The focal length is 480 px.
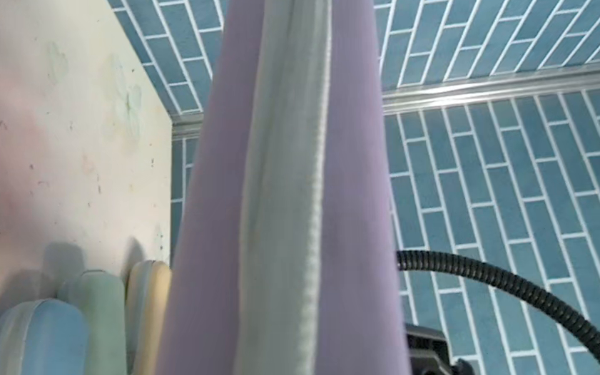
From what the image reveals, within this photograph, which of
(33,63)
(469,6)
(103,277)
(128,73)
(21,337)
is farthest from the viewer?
(469,6)

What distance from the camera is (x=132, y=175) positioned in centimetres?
60.3

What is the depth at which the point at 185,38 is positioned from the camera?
670 mm

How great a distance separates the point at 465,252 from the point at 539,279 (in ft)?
0.364

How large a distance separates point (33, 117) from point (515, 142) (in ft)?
2.498

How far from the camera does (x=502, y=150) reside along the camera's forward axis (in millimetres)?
855

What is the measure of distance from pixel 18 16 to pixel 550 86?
0.843m

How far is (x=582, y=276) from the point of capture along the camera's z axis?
79.6cm

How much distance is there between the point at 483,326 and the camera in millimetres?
776

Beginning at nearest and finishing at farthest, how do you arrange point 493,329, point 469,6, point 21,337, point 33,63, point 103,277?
point 21,337 < point 33,63 < point 103,277 < point 469,6 < point 493,329

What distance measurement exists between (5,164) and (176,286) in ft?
1.042

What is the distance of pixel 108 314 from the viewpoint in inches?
15.76

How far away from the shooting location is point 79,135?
0.453 m

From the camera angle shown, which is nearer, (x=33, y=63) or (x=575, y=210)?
(x=33, y=63)

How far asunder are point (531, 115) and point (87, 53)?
0.741 meters

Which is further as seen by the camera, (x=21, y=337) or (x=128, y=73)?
(x=128, y=73)

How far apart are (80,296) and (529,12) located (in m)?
0.696

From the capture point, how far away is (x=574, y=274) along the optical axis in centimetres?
79.6

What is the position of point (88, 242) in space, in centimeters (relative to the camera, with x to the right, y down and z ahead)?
(-20.9, 4.9, 46.0)

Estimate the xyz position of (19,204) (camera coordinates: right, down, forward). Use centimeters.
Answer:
(-21.3, 1.2, 34.8)

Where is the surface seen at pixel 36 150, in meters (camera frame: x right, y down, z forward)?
(-0.217, -0.028, 0.373)

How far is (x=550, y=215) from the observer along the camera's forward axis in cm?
82.4
